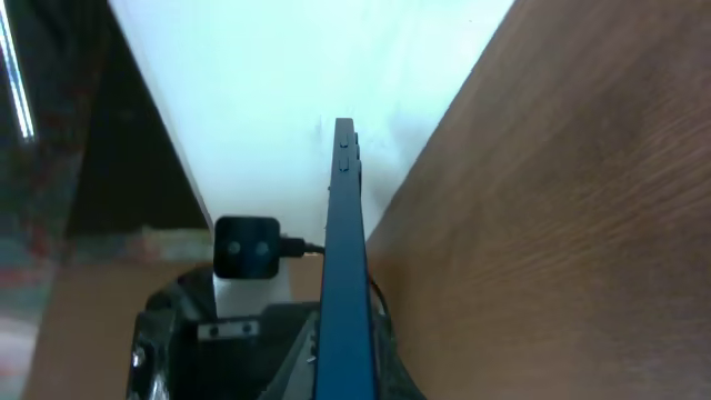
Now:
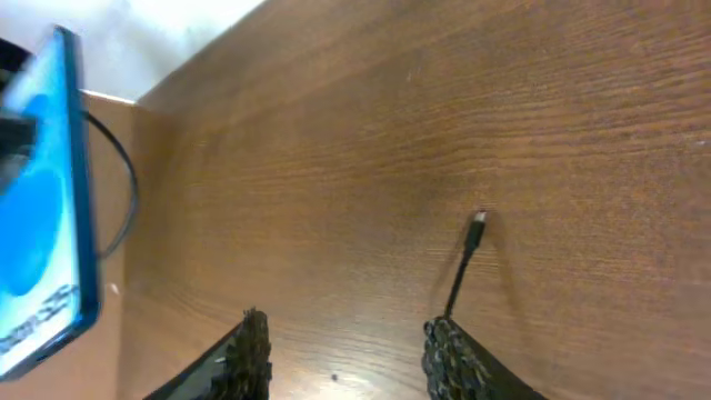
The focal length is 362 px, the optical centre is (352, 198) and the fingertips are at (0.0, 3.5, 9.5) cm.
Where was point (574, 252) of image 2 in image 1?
out of view
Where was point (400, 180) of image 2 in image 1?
[648, 237]
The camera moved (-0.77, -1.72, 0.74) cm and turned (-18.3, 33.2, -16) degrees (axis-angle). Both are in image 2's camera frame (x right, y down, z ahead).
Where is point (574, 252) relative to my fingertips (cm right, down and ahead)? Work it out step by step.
In image 1: out of view, so can't triangulate
Depth ≈ 20.1 cm
Right of the camera ≈ 12.5 cm
Down from the camera ≈ 3.0 cm
From the fingertips = (right, down, depth) − fingertips = (12.5, 3.0, 20.1) − (0.0, 3.5, 9.5) = (12.5, -0.5, 10.6) cm
Would the fingertips close on that exact spot? no
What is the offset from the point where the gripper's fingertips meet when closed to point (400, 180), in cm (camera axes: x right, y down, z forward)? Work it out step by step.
In image 1: (648, 237)
Lens distortion: small
Without the rotation = (648, 237) rotated by (18.3, -33.2, 16) degrees = (389, 160)
Disparity in y = 160 − 180 = -20 px
Pixels from centre = 160 − 198 = -38 px
Depth = (focal length × move down − pixels from centre × move ahead) / disparity = (362 × (-1.72) − (-38) × 0.74) / (-20) = (-622.64 − (-28.12)) / (-20) = -594.52 / (-20) = 29.7 cm
Right of the camera = (x − centre x) × depth / focal length = (400 − 352) × 29.7 / 362 = 3.9 cm
Down from the camera = (y − centre y) × depth / focal length = (180 − 198) × 29.7 / 362 = -1.5 cm
From the fingertips = (right, down, depth) − fingertips = (3.9, -1.5, 29.7) − (0.0, 3.5, 9.5) = (3.9, -5.0, 20.2) cm
Would the fingertips close on that exact spot? no
